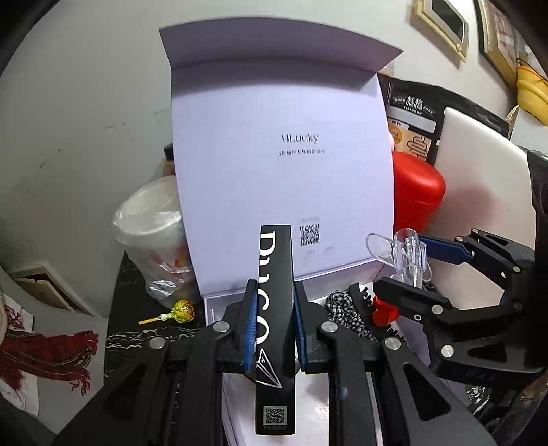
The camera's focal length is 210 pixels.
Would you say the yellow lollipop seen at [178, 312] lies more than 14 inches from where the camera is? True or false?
false
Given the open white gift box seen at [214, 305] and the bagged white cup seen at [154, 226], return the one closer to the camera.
The bagged white cup, by the look of it.
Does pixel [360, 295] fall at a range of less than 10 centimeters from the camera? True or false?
false
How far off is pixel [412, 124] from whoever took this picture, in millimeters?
246 millimeters from the camera.
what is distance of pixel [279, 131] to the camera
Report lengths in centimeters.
Close to 17.0 centimeters.
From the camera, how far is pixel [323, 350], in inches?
It's roughly 2.8 inches from the lens.
